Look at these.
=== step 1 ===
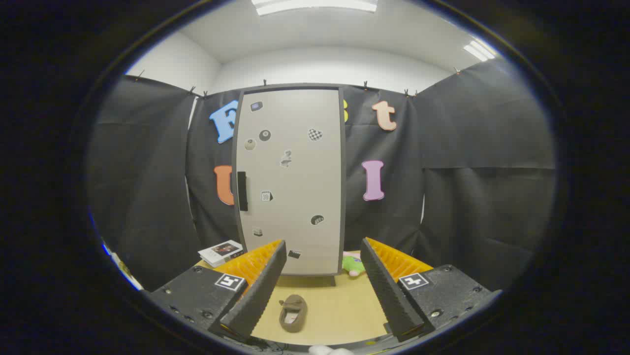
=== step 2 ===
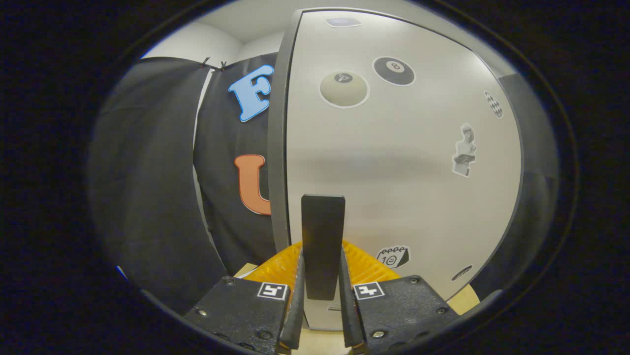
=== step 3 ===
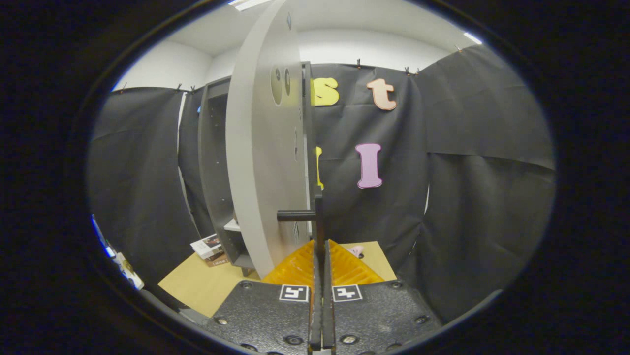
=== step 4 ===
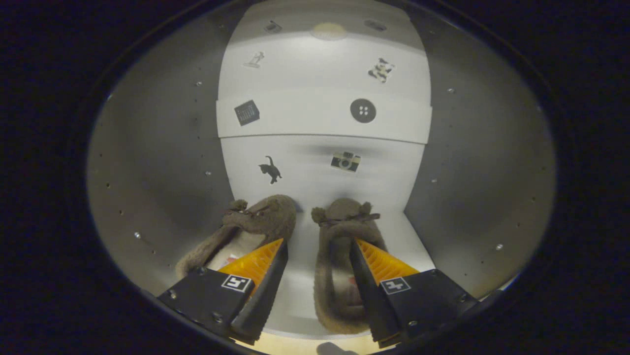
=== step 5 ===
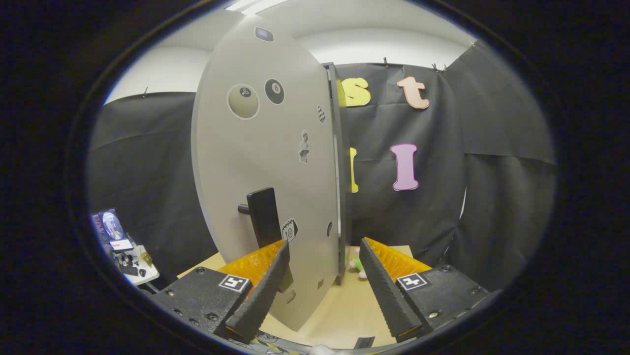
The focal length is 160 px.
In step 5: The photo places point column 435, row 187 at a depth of 814 mm.
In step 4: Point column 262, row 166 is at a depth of 253 mm.
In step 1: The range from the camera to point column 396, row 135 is 1051 mm.
